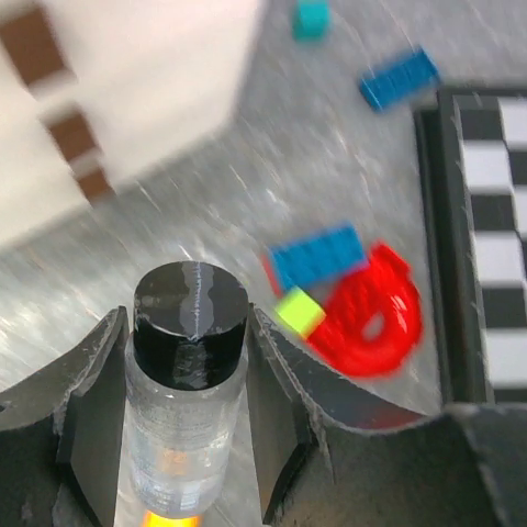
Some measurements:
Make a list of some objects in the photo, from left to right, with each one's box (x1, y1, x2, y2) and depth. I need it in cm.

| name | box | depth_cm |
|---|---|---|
| blue toy brick | [270, 226, 366, 291] | 33.6 |
| lime green cube | [276, 289, 325, 338] | 34.3 |
| red plastic ring | [307, 244, 423, 378] | 35.2 |
| blue toy brick | [359, 47, 439, 112] | 39.6 |

